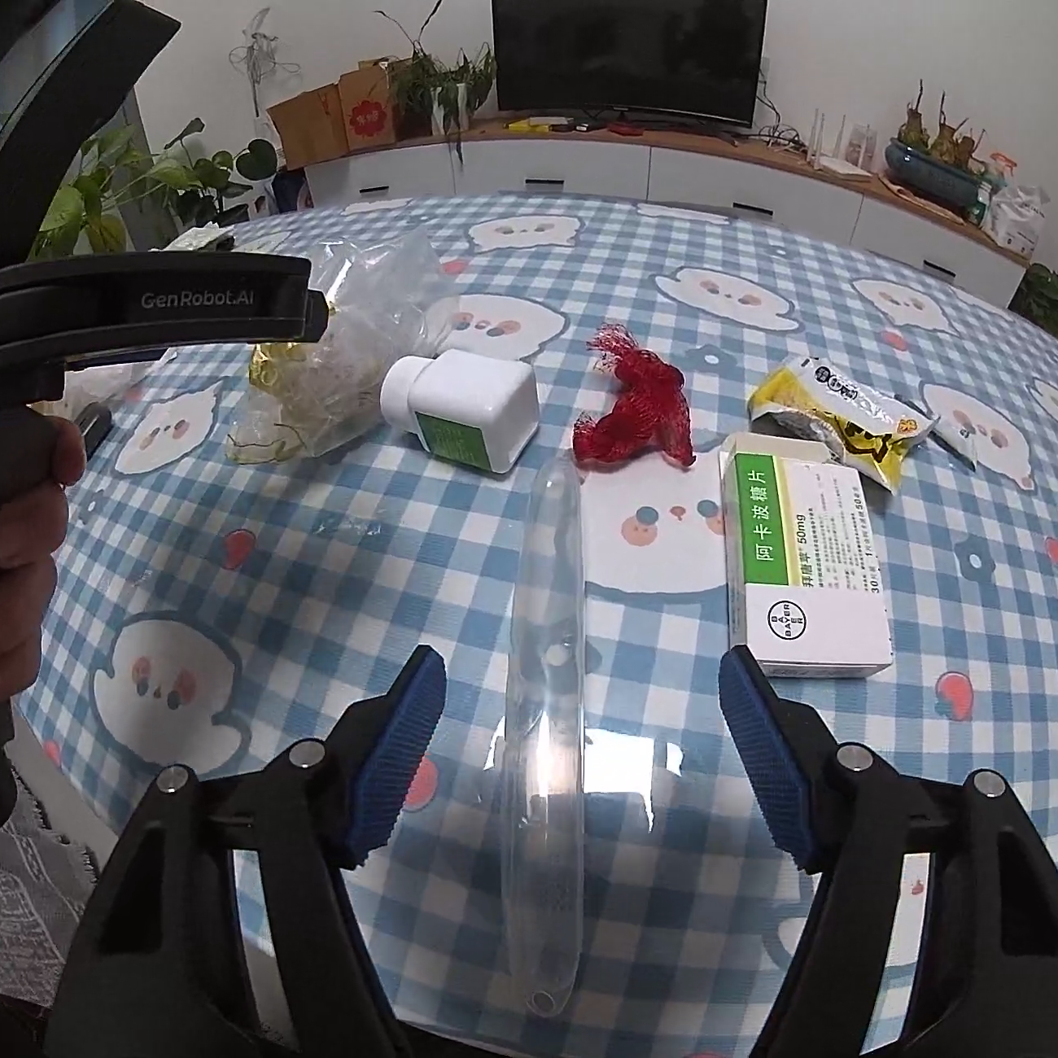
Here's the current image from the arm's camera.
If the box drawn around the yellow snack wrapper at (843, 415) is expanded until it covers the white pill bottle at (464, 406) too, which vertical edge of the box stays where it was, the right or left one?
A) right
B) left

A) right

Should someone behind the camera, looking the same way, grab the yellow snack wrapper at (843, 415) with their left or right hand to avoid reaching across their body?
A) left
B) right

B) right

